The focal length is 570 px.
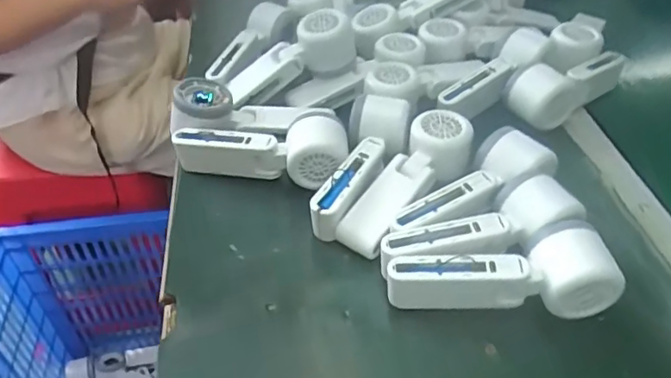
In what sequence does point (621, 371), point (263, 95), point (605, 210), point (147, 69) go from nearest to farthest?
point (621, 371) < point (605, 210) < point (263, 95) < point (147, 69)

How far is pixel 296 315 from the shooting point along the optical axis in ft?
1.434

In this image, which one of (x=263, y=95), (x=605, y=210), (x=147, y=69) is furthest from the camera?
(x=147, y=69)

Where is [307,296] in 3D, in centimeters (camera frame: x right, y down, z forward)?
(-2.2, 8.5, 45.0)

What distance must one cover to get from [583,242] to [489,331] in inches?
3.76

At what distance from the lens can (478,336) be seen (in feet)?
1.393

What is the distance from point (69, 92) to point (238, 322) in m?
0.598

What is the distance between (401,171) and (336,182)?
6.3 centimetres

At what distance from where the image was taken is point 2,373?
3.062 ft

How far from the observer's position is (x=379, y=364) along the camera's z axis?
41.3 cm

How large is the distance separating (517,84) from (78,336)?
1.004 m

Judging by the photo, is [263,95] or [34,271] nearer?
[263,95]

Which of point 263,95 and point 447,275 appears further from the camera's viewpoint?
point 263,95

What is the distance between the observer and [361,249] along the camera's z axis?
1.556ft

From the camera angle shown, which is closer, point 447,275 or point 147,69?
point 447,275

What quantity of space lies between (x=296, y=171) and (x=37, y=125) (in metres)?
0.567

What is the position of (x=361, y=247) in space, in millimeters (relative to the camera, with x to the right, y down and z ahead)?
(22, 49, 474)

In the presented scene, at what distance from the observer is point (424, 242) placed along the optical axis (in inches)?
17.32

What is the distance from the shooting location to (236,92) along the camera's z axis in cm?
61.0

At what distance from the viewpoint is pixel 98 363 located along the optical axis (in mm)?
1149

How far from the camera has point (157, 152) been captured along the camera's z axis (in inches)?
36.23

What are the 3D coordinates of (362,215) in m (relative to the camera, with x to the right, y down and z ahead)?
(0.023, 0.022, 0.481)

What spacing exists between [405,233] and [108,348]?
97.5 centimetres
